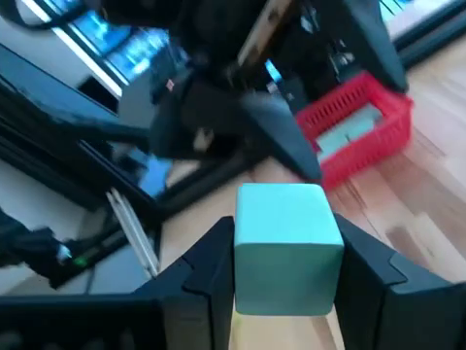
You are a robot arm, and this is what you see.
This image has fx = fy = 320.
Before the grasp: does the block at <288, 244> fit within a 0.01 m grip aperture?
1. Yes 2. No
2
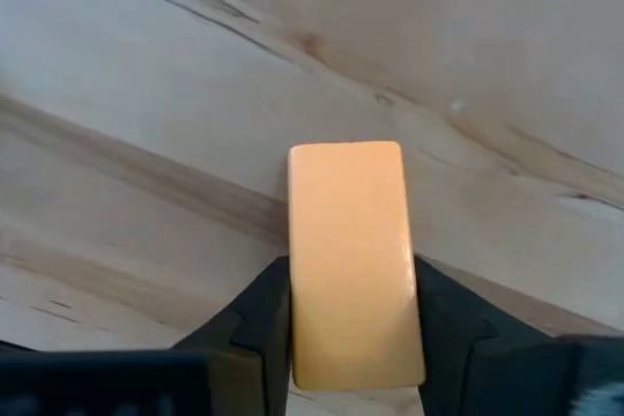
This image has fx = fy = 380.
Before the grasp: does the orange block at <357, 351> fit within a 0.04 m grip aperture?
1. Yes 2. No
1
